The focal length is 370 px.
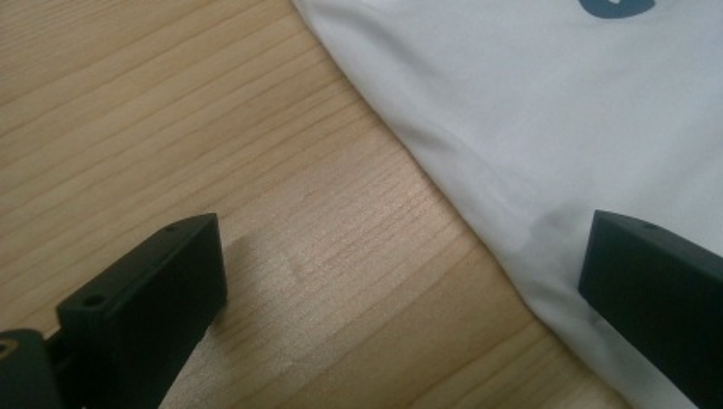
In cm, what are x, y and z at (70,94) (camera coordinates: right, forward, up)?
(-9.5, 11.9, 3.6)

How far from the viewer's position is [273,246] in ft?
0.34

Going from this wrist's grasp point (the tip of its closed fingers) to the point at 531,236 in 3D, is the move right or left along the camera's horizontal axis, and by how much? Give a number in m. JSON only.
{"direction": "right", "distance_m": 0.037}

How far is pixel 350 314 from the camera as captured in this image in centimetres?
9.7

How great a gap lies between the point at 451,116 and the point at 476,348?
0.219 ft

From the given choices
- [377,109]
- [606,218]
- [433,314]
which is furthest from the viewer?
[377,109]

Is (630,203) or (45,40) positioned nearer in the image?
(630,203)

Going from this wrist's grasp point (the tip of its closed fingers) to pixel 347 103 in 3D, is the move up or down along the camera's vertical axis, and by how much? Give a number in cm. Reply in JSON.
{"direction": "up", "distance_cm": 4.0}

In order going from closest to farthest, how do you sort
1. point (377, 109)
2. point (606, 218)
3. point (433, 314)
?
point (606, 218) < point (433, 314) < point (377, 109)

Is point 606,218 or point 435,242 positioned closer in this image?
point 606,218

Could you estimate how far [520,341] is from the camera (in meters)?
0.10

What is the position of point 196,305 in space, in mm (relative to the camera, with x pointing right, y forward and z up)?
(-33, 75, -21)

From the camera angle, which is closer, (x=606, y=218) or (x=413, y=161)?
(x=606, y=218)

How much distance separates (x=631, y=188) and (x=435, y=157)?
0.06m

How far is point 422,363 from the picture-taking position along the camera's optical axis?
93mm

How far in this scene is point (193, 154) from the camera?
112mm

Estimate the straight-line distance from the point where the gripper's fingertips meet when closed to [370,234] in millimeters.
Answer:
11

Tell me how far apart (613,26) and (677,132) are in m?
0.04

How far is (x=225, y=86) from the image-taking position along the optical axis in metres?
0.12

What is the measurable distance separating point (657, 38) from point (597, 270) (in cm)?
9.6

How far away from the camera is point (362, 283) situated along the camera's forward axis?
0.328ft

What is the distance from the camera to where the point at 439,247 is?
0.10m

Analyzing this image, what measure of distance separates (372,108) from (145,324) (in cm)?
8.6

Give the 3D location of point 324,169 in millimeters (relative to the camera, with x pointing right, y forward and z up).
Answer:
(-11, 111, 11)

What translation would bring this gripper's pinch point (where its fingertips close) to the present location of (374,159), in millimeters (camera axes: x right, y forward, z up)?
(-6, -1, 21)

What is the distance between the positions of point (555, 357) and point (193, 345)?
0.09m

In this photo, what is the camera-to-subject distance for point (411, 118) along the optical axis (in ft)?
0.37
